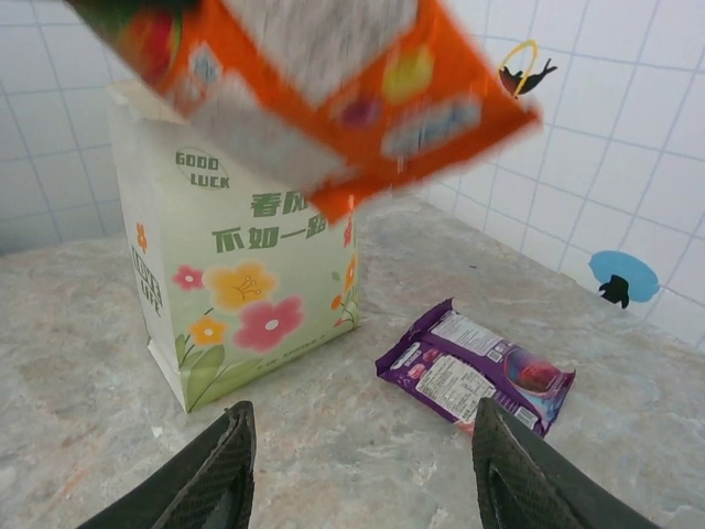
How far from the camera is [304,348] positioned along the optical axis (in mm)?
440

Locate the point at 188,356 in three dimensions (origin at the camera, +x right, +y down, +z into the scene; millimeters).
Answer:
(-140, 76, 358)

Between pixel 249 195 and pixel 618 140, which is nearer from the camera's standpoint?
pixel 249 195

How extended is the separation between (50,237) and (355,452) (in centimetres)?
63.1

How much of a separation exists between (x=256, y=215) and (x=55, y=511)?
0.27 metres

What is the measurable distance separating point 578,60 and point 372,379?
46.7cm

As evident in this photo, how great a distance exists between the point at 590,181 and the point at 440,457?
1.366 feet

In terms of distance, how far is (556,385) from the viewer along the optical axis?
0.41 m

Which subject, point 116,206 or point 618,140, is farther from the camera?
point 116,206

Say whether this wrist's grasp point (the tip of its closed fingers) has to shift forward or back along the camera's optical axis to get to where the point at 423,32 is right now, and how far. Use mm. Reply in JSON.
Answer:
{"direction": "forward", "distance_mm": 39}

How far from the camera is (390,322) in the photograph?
512mm

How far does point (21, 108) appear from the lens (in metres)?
0.60

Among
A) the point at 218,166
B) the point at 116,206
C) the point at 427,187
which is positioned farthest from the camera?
the point at 427,187

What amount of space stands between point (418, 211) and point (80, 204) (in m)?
0.57

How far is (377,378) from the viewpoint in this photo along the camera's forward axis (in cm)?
43.6

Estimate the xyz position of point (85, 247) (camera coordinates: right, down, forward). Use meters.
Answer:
(-0.407, -0.027, 0.641)

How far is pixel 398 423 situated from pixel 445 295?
215mm

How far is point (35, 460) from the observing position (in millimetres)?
349

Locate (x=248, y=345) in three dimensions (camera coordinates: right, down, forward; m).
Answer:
(-0.094, 0.069, 0.373)

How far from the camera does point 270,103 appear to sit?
16.1 cm

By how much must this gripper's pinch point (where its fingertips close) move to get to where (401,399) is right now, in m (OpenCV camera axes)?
(0.041, 0.094, 0.318)

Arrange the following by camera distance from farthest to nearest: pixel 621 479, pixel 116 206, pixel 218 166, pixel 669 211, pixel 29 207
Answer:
pixel 116 206 → pixel 29 207 → pixel 669 211 → pixel 621 479 → pixel 218 166

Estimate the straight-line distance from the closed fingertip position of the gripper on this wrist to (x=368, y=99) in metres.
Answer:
0.11

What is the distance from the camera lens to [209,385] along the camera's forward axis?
15.20 inches

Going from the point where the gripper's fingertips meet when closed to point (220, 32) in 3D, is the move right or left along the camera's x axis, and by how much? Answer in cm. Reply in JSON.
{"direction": "left", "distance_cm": 4.8}

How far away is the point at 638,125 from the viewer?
50.0 cm
